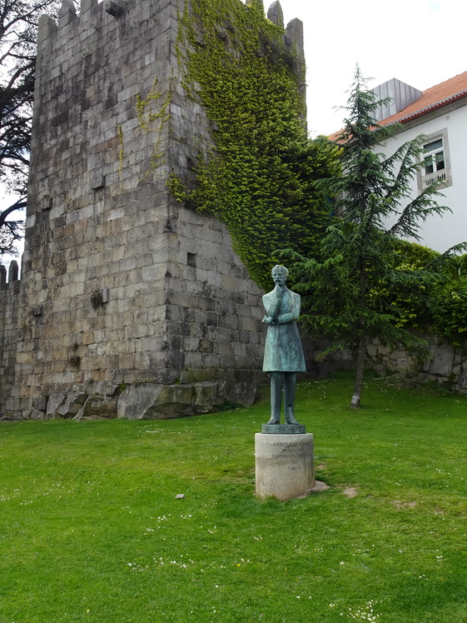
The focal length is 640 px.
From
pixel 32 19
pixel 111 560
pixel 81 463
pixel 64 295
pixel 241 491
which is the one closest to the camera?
pixel 111 560

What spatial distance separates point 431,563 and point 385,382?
31.6ft

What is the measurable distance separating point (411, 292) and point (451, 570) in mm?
8979

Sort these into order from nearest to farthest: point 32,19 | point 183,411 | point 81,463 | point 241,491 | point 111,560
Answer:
point 111,560 → point 241,491 → point 81,463 → point 183,411 → point 32,19

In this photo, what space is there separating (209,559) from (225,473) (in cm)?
252

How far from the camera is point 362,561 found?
18.1 ft

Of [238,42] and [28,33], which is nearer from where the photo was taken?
[238,42]

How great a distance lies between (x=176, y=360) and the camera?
44.1 feet

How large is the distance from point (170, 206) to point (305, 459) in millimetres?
7899

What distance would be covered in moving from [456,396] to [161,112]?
351 inches

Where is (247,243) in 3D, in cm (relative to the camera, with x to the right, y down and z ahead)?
(34, -165, 1540)

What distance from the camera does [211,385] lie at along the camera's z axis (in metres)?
13.7

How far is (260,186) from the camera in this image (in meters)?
15.8

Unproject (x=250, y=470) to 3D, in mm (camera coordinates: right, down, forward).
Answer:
(207, 2028, 8338)

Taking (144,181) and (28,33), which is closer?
(144,181)

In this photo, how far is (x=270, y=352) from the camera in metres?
7.63

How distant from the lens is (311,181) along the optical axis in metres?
16.8

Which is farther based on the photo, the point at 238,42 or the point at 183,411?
the point at 238,42

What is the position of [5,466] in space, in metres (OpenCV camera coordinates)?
(-3.59, 2.43, 9.99)

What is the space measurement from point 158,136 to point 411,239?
33.6 ft

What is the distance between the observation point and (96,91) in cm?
1606

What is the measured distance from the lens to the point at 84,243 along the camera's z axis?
1563 cm

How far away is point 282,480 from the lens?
281 inches
